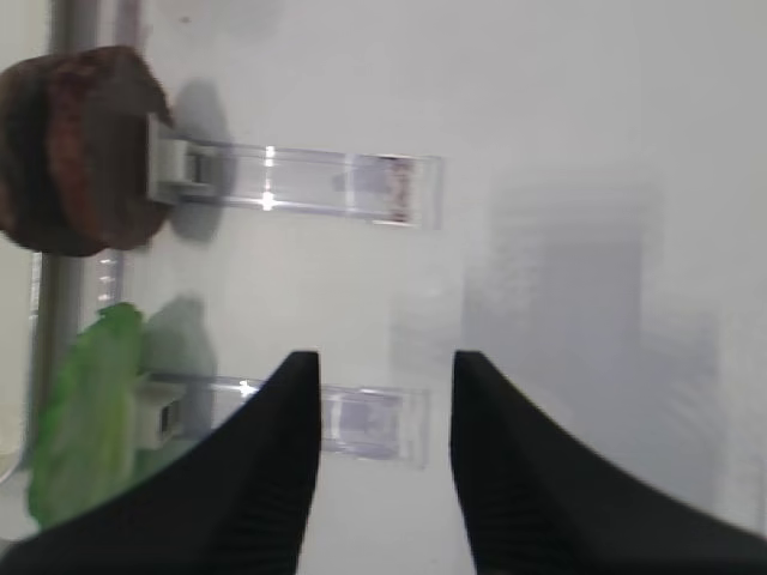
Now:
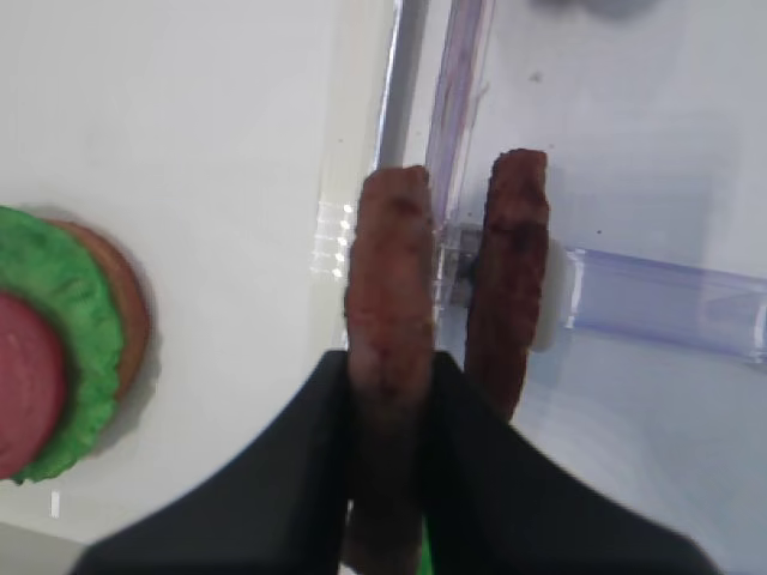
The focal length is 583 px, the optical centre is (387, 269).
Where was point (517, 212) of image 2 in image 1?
[69, 71]
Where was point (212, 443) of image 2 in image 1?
out of view
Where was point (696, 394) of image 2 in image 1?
[333, 253]
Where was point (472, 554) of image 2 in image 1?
on the gripper
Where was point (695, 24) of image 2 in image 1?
out of view
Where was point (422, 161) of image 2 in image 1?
hidden
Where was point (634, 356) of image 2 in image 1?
[284, 228]
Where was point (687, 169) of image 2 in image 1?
[303, 81]
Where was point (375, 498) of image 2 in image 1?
moved
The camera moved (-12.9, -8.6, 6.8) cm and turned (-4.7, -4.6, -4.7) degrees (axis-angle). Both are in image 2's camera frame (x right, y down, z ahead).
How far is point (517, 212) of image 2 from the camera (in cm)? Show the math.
In image 1: (69, 71)
Lens distortion: small
With the camera's turn undone = (69, 71) rotated by (4.7, 4.6, 4.7) degrees = (137, 1)
Disparity in x = 137 - 517 = -380 px
Pixels from centre = 137 - 387 = -250 px
Depth = (focal length × move right - pixels from centre × move ahead) / disparity = (583 × (-12.9) - (-250) × 6.8) / (-380) = (-7520.7 - (-1700)) / (-380) = -5820.7 / (-380) = 15.3 cm
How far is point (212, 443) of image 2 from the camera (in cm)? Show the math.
In image 1: out of view, so can't triangulate
Depth by eye ≈ 26.8 cm
